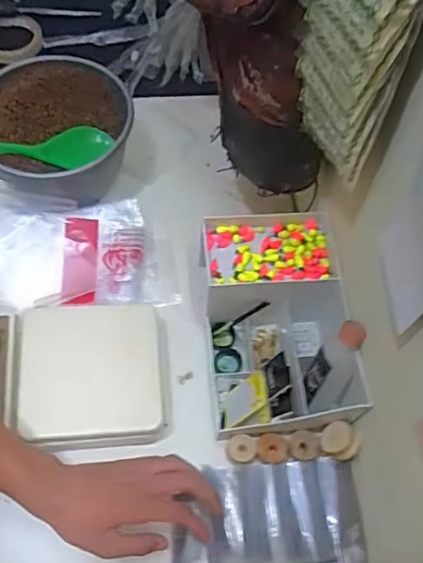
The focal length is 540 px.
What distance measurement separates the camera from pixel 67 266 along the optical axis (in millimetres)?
648

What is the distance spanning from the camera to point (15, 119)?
669 millimetres

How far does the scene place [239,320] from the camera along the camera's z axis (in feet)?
2.057

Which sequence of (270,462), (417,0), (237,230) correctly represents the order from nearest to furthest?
(417,0) < (270,462) < (237,230)

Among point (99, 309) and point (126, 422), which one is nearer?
point (126, 422)

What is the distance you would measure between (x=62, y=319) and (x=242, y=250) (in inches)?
8.49

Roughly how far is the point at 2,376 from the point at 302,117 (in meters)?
0.409

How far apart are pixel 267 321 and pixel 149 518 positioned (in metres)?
0.278

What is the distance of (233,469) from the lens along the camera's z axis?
554 millimetres

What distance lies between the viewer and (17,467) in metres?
0.424

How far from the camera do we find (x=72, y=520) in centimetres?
44.7

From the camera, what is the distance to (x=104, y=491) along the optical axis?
45.5cm

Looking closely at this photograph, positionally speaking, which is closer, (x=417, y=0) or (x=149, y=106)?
(x=417, y=0)

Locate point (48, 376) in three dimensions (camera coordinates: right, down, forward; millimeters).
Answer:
(-177, 103, 570)

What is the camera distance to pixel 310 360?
1.896 feet

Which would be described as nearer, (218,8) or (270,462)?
(218,8)

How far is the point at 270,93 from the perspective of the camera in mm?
532

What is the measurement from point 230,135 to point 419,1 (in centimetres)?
29.0

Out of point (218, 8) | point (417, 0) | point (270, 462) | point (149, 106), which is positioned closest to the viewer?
point (417, 0)

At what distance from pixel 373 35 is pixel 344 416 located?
1.155ft

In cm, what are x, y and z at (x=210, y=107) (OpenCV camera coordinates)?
(-0.2, -25.5, 82.7)

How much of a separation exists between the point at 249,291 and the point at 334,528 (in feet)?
0.850

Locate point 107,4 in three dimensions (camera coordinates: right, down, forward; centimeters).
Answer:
(-16.8, -44.0, 90.6)
